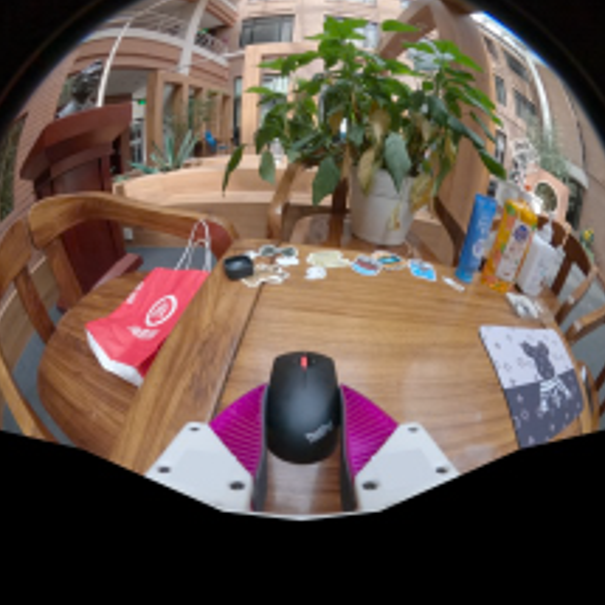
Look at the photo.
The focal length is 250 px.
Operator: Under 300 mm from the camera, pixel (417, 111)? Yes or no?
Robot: no
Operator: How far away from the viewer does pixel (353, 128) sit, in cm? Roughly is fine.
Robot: Seen from the camera, pixel (353, 128) lies at a depth of 55 cm.
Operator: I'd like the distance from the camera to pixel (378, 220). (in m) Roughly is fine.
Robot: Pixel (378, 220) sits 0.77 m from the camera.
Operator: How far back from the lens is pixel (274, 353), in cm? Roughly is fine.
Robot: The camera is separated from pixel (274, 353) by 24 cm.
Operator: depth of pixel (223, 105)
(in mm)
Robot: The camera sees pixel (223, 105) at a depth of 4886 mm.
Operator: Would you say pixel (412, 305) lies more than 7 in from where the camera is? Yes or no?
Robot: yes
